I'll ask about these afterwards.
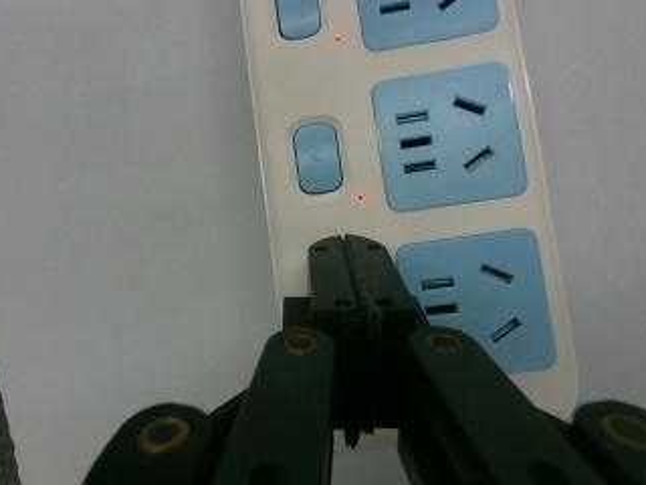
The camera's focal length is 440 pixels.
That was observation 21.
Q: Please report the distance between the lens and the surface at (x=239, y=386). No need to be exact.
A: 14 cm
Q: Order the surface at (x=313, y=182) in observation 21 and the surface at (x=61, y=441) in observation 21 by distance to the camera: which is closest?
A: the surface at (x=313, y=182) in observation 21
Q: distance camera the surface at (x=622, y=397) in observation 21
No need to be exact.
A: 13 cm
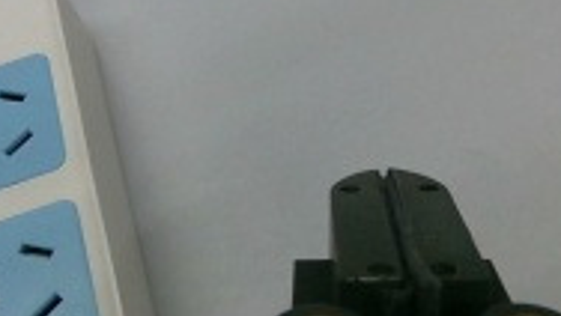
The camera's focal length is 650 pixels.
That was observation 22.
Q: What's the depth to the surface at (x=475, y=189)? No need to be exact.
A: 17 cm
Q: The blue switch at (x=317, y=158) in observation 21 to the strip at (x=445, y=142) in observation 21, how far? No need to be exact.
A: 3 cm
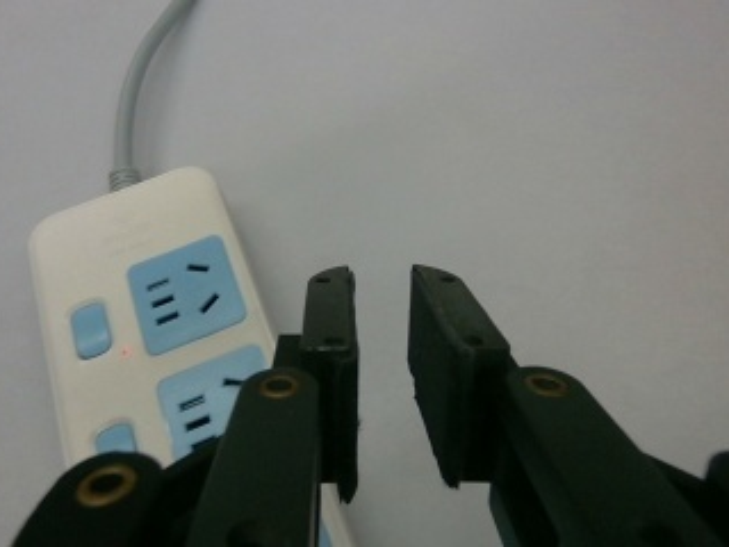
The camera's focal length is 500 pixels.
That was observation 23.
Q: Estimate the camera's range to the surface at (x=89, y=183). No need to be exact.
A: 21 cm
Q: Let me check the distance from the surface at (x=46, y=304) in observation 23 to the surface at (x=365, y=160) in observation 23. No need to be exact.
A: 13 cm
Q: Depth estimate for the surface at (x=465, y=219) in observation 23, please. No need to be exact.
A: 21 cm
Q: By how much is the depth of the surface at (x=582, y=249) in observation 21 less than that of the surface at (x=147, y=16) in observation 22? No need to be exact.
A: 7 cm
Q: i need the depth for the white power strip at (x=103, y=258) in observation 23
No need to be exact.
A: 17 cm
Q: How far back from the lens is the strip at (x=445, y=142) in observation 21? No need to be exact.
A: 11 cm
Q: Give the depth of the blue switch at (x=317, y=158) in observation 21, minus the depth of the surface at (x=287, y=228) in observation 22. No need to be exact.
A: -6 cm
